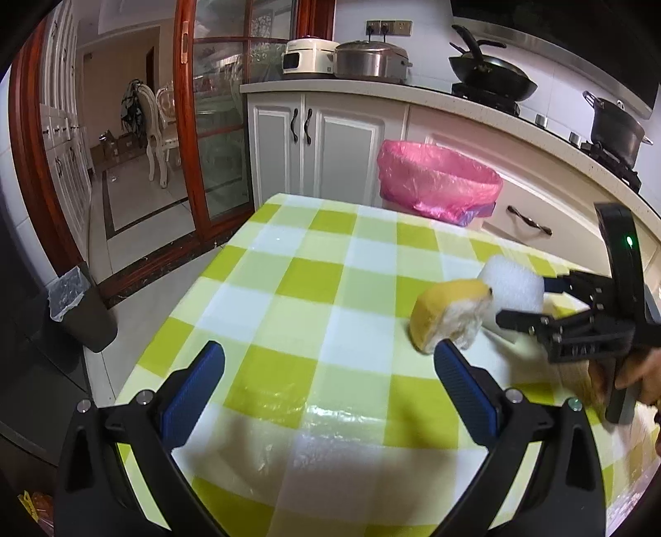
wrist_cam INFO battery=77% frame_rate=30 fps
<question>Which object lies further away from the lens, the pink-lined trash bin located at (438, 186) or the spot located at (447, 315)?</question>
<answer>The pink-lined trash bin</answer>
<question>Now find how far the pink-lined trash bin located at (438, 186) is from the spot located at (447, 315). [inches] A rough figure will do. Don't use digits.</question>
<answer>Ten inches</answer>
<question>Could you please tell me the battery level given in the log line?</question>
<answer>77%</answer>
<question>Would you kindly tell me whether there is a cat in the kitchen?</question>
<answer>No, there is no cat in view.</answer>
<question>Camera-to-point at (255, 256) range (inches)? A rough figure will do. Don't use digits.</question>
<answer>Eleven inches</answer>
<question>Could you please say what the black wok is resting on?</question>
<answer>The black wok is on a stove burner on the counter.</answer>
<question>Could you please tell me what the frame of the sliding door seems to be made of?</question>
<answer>Reddish-brown wood and glass</answer>
